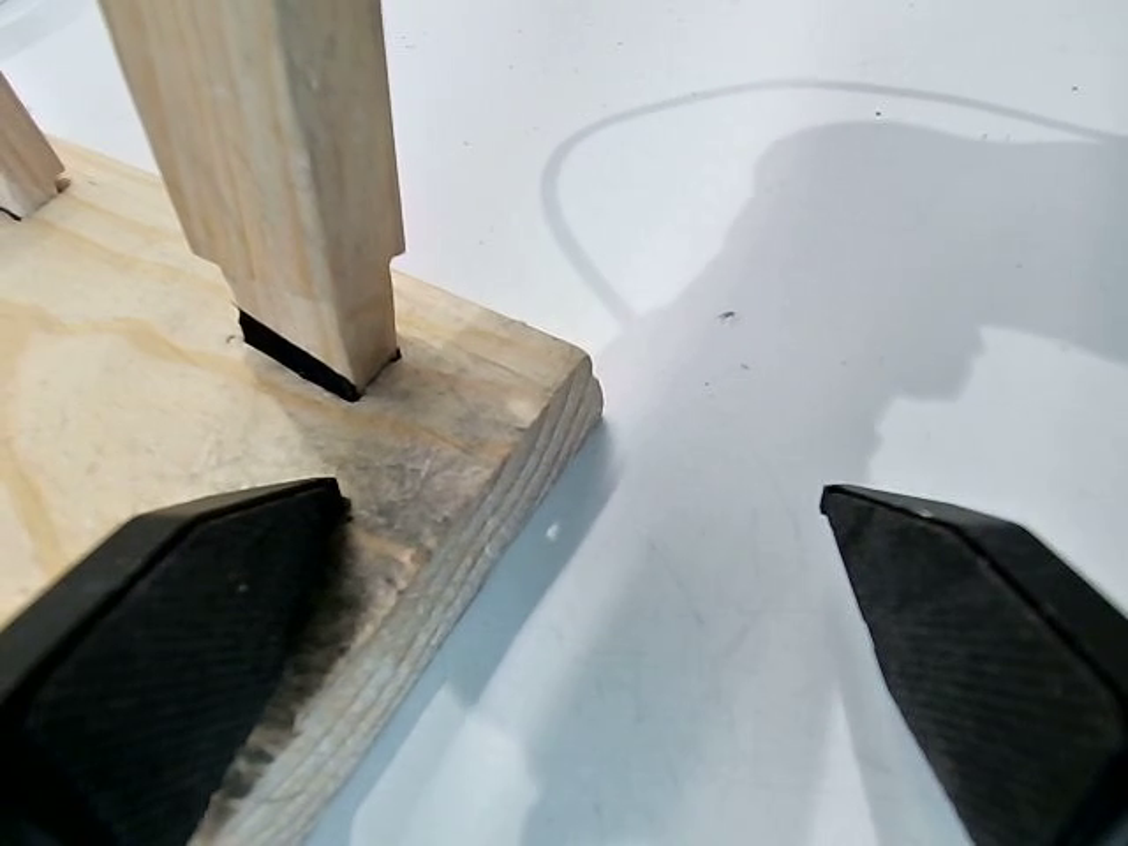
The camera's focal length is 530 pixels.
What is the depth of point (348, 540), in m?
0.088
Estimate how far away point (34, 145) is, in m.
0.147
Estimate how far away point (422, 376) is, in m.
0.112
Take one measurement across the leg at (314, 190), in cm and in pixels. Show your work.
True span ≈ 3.8 cm
Opposite edges: (173, 204), (396, 182)
Span in the image = sqrt((396 - 173)^2 + (204 - 182)^2) = 224 px
